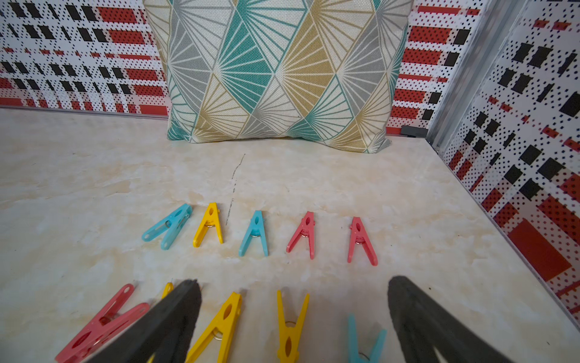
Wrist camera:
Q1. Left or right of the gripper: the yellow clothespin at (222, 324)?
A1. left

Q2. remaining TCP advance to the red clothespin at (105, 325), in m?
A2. 0.034 metres

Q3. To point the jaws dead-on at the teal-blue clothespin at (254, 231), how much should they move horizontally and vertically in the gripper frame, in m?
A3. 0.044 metres left, 0.069 metres down

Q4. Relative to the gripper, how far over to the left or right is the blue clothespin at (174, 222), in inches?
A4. 5.5 inches left

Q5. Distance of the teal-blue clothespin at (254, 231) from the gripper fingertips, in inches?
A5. 5.9 inches

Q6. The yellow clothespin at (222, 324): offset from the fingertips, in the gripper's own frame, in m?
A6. 0.057 metres left, 0.086 metres down, 0.036 metres forward

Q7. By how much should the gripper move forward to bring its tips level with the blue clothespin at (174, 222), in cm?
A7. 12.9 centimetres

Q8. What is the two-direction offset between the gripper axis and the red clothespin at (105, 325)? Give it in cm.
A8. 15.1 centimetres left, 8.5 centimetres down

